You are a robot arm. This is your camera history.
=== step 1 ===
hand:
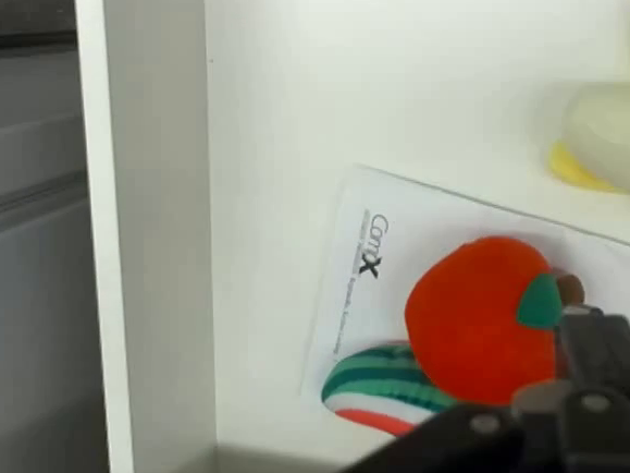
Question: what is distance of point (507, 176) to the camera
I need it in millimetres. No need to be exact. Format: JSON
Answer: {"result_mm": 418}

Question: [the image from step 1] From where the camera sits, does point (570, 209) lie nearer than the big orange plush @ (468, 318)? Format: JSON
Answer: {"result": false}

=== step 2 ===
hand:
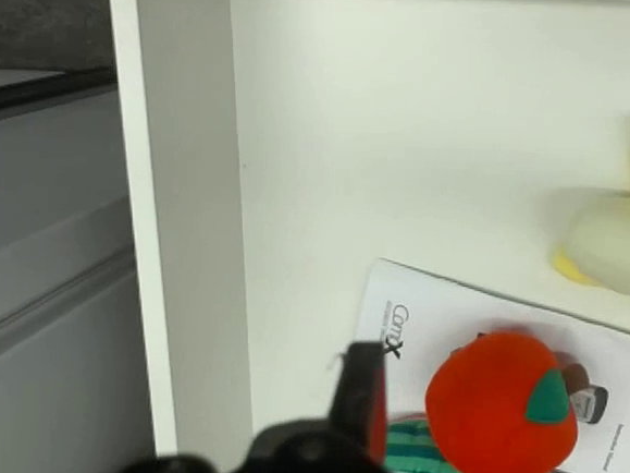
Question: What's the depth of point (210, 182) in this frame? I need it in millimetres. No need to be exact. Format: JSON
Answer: {"result_mm": 470}

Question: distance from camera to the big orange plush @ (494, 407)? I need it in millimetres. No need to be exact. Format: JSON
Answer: {"result_mm": 393}

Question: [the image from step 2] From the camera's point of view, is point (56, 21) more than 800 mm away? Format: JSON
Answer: {"result": true}

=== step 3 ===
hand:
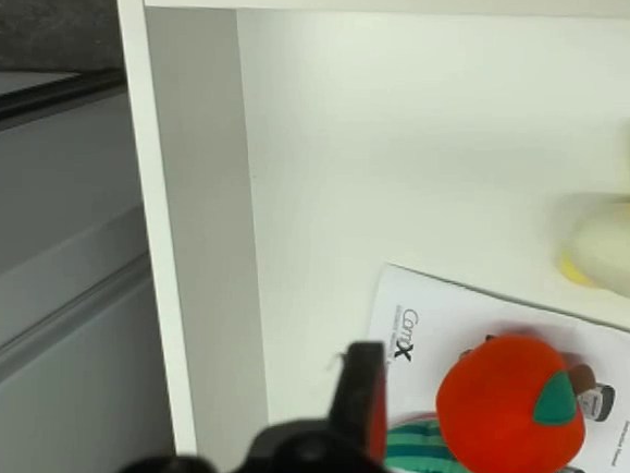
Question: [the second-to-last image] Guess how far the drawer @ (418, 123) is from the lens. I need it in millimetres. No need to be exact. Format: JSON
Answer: {"result_mm": 450}

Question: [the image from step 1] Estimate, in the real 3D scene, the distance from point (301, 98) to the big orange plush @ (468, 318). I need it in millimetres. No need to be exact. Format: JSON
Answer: {"result_mm": 164}

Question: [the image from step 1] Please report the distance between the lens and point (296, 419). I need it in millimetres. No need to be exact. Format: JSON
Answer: {"result_mm": 498}

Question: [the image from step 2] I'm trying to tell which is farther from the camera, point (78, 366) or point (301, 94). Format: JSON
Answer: {"result": "point (78, 366)"}

